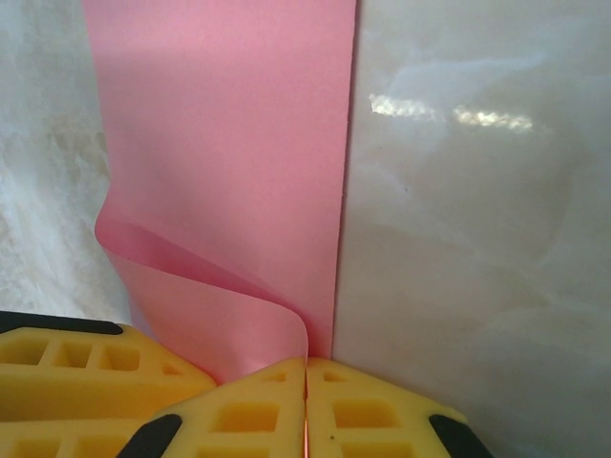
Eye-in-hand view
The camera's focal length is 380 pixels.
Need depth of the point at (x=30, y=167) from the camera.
17cm.

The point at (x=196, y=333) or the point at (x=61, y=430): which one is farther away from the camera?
The point at (x=196, y=333).

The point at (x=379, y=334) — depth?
8cm.

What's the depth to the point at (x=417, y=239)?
7cm.

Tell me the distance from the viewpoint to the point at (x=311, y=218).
8cm.

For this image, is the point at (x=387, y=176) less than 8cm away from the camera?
Yes.

